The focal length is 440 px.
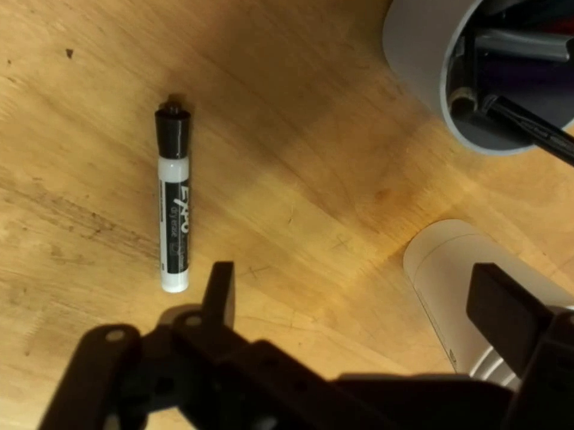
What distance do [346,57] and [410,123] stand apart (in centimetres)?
6.1

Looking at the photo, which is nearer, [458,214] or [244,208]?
[244,208]

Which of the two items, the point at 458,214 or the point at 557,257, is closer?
the point at 458,214

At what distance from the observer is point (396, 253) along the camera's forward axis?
0.327 m

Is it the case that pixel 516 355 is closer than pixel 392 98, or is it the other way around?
pixel 516 355

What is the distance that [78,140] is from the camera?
0.763 ft

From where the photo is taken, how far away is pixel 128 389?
4.00 inches

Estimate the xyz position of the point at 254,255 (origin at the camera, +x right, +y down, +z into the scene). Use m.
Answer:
(-0.022, 0.028, 0.299)

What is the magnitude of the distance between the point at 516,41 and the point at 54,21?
0.205 m

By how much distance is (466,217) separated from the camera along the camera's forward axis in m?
0.325

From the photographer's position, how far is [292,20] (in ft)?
0.740

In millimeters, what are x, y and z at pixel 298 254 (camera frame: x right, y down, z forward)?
(8, 28, 308)

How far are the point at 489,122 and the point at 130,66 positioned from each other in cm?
17.5

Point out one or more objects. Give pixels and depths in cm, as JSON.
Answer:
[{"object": "black cap", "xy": [173, 135], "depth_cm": 22.5}]

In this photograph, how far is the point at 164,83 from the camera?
0.227 meters

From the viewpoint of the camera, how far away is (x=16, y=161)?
0.758 ft

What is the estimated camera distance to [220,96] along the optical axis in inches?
9.36

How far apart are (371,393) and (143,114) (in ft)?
0.635
